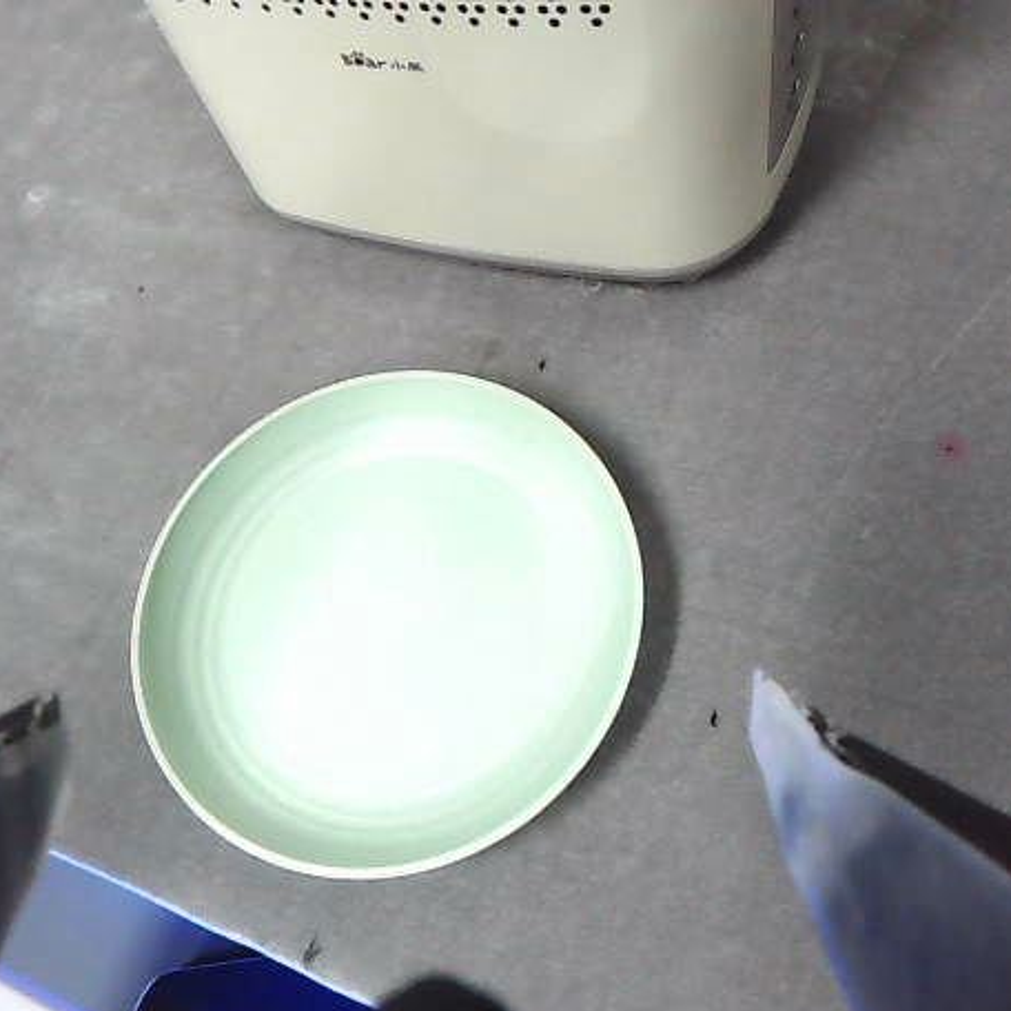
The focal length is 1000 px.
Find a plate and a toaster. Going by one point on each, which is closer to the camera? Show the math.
Plate: at (391, 597), depth ≈ 39.5 cm
Toaster: at (617, 138), depth ≈ 34.2 cm
Depths: 34.2 < 39.5
Closer: toaster
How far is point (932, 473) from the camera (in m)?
0.36
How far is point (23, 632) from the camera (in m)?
0.44
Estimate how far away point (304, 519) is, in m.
0.41
